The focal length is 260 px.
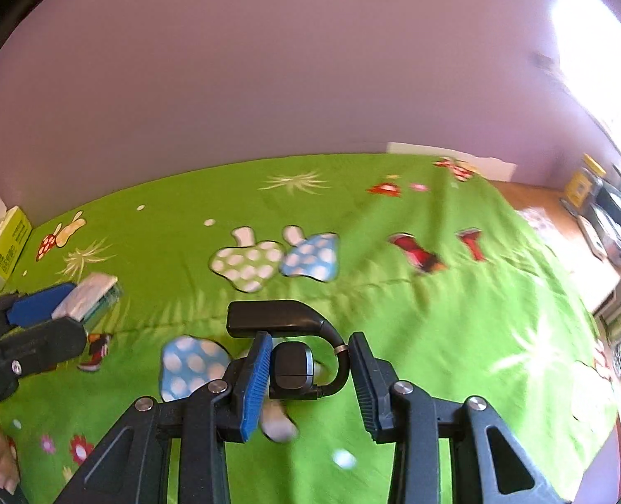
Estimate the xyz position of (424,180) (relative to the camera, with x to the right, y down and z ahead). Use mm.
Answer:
(135, -87, 274)

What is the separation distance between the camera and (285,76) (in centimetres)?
23.4

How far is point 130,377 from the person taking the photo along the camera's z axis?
0.121 m

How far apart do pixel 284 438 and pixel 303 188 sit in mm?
222

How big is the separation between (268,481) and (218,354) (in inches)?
3.06

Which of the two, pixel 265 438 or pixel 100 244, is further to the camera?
pixel 100 244

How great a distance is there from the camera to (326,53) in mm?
219

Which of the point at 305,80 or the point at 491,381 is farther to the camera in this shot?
the point at 305,80

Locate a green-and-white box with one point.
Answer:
(7, 242)

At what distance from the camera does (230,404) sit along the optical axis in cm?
6.7

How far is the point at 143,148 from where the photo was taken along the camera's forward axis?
9.82 inches

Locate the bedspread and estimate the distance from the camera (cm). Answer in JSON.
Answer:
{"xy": [396, 316], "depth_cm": 15.6}

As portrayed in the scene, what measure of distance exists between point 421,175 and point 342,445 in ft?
0.953

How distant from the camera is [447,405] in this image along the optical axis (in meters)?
0.066

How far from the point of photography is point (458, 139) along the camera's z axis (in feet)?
1.056

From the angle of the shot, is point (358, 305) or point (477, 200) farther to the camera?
point (477, 200)

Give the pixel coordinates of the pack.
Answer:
(88,302)

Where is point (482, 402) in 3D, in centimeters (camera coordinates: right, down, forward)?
(5.7, 4.8, 5.9)

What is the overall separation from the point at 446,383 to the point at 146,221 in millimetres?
299

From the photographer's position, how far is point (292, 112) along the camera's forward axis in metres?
0.268
